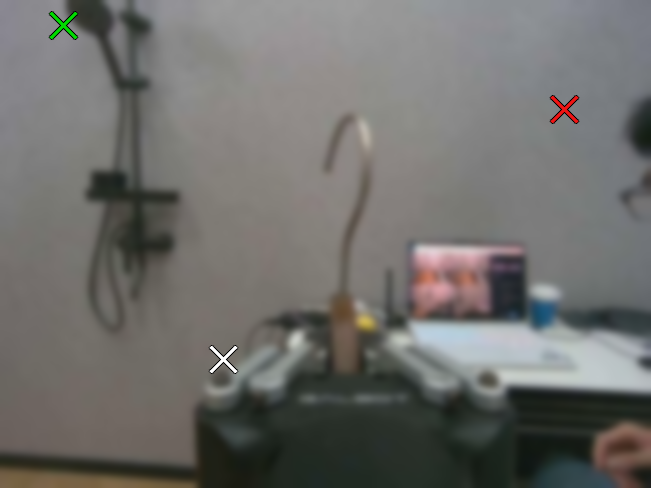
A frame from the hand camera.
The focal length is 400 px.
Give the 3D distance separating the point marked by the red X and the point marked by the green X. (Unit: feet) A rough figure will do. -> approximately 5 feet
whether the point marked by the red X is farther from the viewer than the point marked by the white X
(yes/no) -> no
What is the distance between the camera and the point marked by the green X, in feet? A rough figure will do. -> approximately 4 feet
